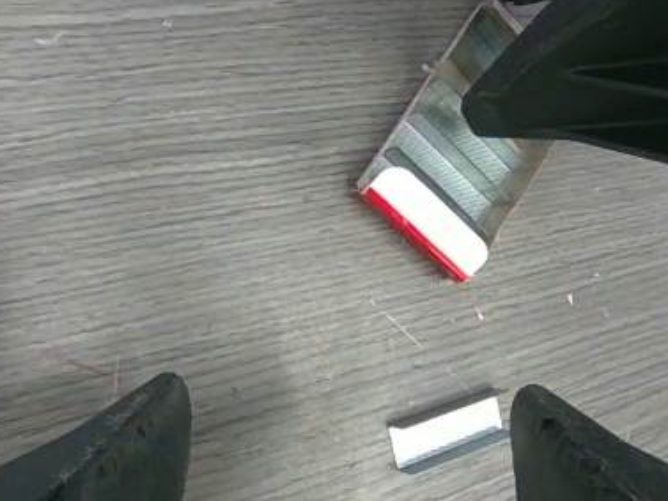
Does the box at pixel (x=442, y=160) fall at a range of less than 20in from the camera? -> Yes.
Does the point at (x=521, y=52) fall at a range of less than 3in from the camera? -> No.
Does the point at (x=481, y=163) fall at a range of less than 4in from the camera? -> No.
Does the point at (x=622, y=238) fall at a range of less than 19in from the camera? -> Yes.
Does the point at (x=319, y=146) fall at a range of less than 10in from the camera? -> Yes.
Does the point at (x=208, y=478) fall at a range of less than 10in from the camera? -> Yes.
